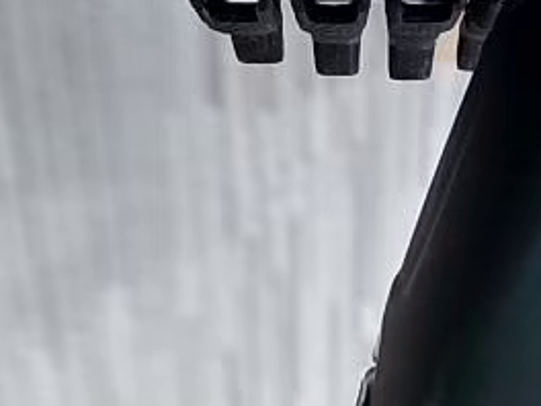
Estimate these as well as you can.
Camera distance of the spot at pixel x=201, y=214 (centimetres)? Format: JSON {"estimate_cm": 98.6}
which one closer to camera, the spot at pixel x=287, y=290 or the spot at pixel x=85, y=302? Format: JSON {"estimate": "spot at pixel x=85, y=302"}
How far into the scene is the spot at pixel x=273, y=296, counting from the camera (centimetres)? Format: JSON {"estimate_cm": 118.2}
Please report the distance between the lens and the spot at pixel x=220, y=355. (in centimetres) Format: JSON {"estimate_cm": 112.2}
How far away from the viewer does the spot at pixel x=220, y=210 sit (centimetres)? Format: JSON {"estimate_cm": 101.0}
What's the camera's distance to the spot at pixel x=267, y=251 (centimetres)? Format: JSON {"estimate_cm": 112.6}
